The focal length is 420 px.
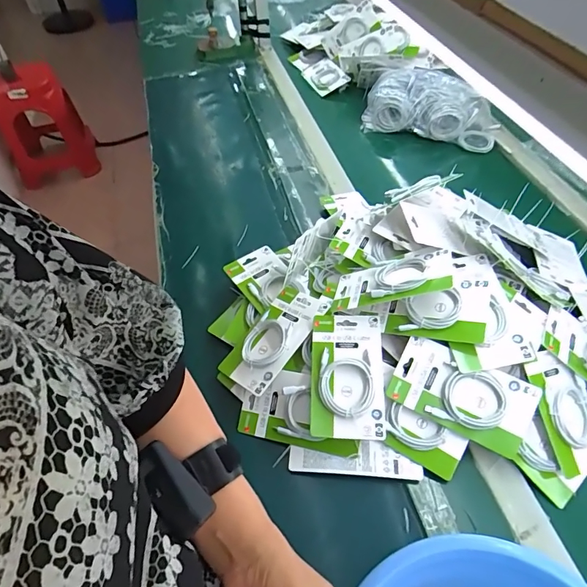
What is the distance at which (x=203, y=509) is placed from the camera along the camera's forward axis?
308 millimetres

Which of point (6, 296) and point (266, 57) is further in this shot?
point (266, 57)

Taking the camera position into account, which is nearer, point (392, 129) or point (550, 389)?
point (550, 389)

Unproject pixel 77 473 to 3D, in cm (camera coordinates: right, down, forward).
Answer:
(-9.2, 7.7, 18.1)

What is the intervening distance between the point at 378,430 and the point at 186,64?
1.404 metres

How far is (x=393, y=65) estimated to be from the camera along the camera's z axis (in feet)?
4.143

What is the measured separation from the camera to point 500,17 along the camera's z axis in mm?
447

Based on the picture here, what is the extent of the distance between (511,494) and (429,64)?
1303 mm

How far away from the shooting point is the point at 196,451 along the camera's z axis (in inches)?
13.72

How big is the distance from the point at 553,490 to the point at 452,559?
0.245 metres

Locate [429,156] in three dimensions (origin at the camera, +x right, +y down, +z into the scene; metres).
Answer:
(0.385, -0.387, 1.202)

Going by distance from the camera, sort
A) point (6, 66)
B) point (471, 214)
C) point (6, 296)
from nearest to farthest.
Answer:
1. point (6, 296)
2. point (471, 214)
3. point (6, 66)

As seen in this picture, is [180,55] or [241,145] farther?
[180,55]

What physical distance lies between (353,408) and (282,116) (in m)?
0.949

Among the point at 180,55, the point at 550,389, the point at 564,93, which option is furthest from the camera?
the point at 180,55

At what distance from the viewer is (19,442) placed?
0.165 m

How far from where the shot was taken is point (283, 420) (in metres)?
0.621

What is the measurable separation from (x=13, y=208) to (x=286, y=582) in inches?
12.48

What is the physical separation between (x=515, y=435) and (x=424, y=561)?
0.224 meters

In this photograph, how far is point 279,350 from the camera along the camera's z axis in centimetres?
65.0

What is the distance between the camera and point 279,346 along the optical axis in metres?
0.653

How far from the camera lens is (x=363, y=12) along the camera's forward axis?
1326 millimetres

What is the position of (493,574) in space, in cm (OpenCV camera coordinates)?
(21.3, 29.8, 45.0)
